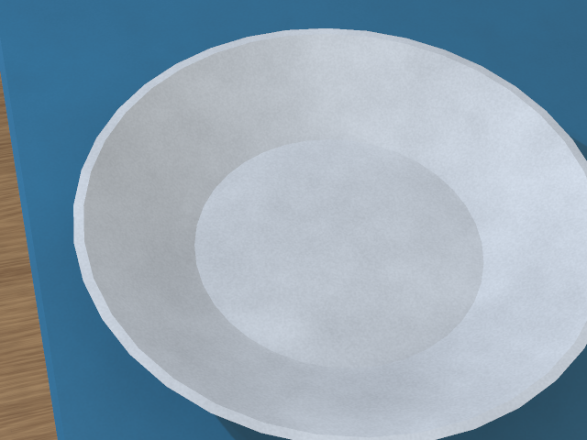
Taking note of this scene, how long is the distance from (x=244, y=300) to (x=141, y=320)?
3.7 centimetres

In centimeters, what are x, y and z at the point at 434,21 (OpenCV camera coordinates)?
(5.5, -7.7, 41.8)

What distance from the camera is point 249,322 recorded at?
0.319 m

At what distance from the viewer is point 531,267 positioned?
0.329m

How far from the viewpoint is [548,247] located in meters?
0.331

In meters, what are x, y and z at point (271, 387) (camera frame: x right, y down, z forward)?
(-0.006, 0.046, 0.296)

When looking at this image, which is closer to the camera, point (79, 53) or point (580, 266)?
point (580, 266)

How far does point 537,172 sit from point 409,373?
3.35 inches

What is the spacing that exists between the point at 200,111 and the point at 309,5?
87 millimetres

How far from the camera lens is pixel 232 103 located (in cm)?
36.4

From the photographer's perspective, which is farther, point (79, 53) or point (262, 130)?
point (79, 53)

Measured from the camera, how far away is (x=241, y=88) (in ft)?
1.202

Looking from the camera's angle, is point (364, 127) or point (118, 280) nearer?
point (118, 280)

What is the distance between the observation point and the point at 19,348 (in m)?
1.272

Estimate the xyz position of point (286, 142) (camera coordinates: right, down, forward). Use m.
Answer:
(-0.002, -0.026, 0.367)

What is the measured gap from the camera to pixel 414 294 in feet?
1.079

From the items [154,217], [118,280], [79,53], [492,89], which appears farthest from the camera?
[79,53]

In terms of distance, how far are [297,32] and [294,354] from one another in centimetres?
12.1

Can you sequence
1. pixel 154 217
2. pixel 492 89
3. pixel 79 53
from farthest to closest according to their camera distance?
pixel 79 53 → pixel 492 89 → pixel 154 217

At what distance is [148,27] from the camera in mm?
407

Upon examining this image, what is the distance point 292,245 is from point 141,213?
0.158ft

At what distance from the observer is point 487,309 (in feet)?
1.063

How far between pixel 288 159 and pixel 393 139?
37 millimetres
